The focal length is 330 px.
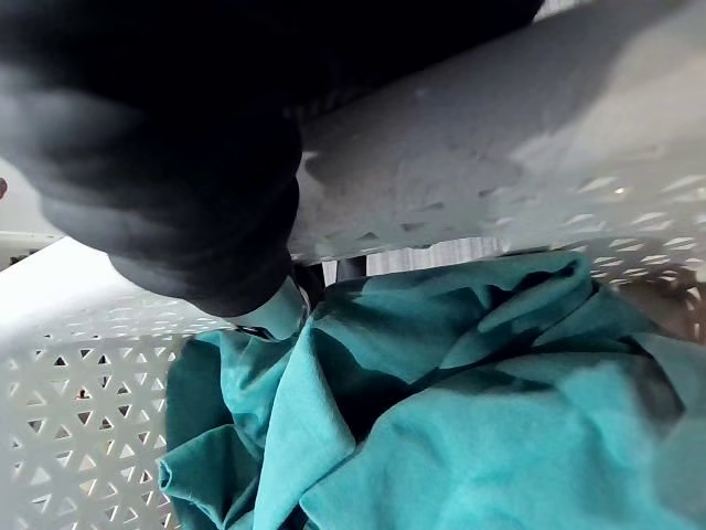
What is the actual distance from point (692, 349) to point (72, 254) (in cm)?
21.0

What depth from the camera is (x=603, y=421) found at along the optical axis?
0.341 ft

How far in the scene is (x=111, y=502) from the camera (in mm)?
176

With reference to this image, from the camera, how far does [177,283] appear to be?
0.065 metres

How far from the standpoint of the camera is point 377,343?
121 mm

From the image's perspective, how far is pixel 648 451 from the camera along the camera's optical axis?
99mm

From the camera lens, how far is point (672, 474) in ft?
0.314

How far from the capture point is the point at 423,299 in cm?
12.3

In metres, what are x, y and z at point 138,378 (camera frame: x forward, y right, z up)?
(0.194, -0.120, -0.059)

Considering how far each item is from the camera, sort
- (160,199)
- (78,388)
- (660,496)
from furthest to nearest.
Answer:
(78,388) → (660,496) → (160,199)

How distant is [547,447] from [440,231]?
7.6 cm

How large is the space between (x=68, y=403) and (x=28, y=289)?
10.3 centimetres

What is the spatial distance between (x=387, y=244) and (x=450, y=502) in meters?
0.086

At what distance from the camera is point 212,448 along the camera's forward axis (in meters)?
0.172

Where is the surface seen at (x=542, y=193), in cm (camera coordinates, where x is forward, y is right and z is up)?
(7.0, 4.2, 1.7)

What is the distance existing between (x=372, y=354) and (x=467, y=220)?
0.062m

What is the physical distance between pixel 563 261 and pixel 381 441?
86mm

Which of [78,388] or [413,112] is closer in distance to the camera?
[413,112]

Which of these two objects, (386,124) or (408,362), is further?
(408,362)

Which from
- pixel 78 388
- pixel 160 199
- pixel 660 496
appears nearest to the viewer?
pixel 160 199

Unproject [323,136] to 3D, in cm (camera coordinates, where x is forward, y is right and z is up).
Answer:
(6.5, -0.4, 2.7)

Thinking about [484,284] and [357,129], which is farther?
[484,284]

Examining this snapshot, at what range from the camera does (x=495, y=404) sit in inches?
4.19
